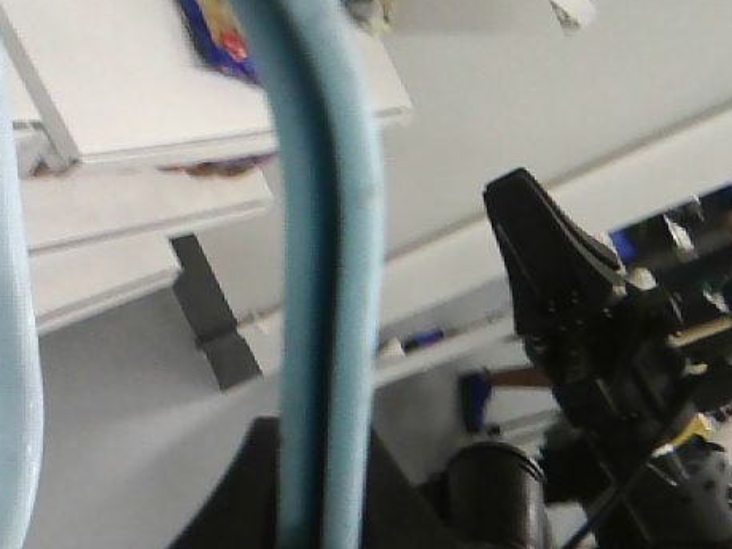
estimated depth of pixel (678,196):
1273 millimetres
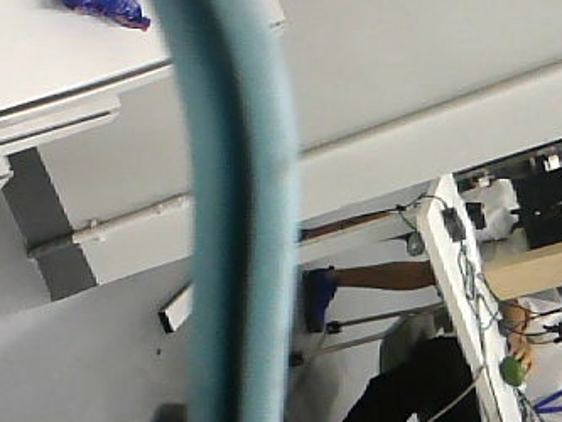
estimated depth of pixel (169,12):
79 millimetres
